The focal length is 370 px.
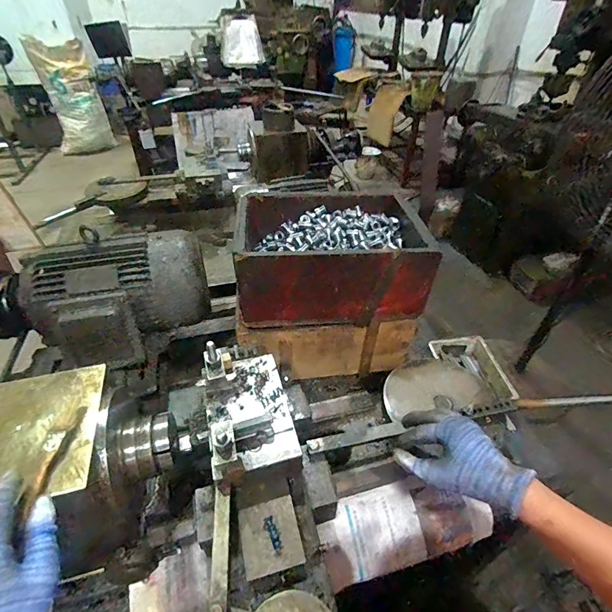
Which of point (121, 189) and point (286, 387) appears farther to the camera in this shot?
point (121, 189)

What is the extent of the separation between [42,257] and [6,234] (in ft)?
0.844

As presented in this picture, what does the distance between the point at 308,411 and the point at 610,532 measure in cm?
37.6

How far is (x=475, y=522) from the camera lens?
1.852ft

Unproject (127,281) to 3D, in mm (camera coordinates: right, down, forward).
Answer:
(-313, -44, 643)

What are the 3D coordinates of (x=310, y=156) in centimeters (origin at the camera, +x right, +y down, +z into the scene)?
(1.6, -51.7, 127.2)

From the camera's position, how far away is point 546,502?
36.6 cm

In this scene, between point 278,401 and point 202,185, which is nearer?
point 278,401

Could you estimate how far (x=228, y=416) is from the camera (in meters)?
0.508

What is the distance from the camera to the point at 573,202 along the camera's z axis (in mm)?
1464

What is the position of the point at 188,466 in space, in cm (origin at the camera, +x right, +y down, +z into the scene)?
(-17.3, 23.8, 54.2)

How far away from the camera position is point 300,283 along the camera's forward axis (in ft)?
2.073

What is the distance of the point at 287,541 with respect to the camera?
429 mm

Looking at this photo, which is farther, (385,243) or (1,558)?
(385,243)

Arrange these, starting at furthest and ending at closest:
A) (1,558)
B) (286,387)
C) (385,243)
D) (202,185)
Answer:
(202,185) → (385,243) → (286,387) → (1,558)

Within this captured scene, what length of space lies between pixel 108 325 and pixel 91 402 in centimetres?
22.4

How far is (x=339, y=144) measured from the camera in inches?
51.38

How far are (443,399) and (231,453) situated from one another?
0.355 meters

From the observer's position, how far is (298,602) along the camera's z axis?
1.233 ft

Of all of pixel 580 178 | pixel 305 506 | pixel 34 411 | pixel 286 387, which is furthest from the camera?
pixel 580 178

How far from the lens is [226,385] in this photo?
0.537 metres

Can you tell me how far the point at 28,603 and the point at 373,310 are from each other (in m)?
0.565

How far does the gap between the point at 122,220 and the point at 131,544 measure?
113.4 centimetres
